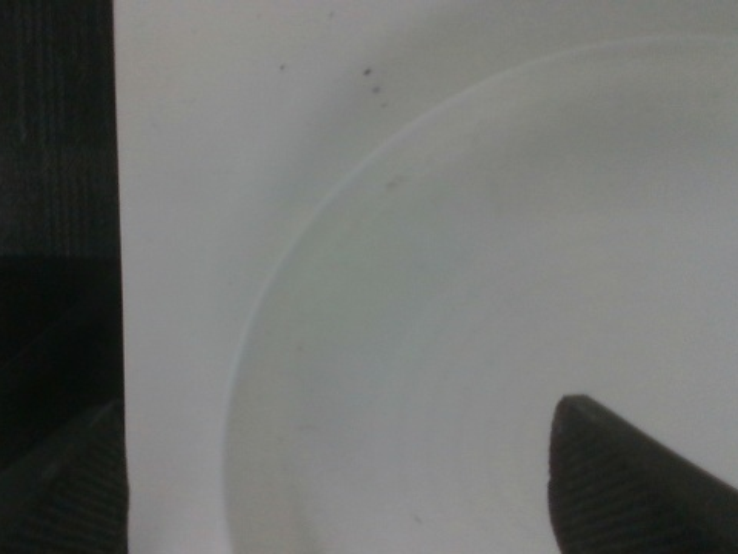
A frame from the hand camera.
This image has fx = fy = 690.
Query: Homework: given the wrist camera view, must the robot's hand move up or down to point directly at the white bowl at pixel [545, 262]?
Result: up
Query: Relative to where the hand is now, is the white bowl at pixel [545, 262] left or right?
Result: right
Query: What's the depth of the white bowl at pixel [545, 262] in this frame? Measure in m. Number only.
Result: 0.16
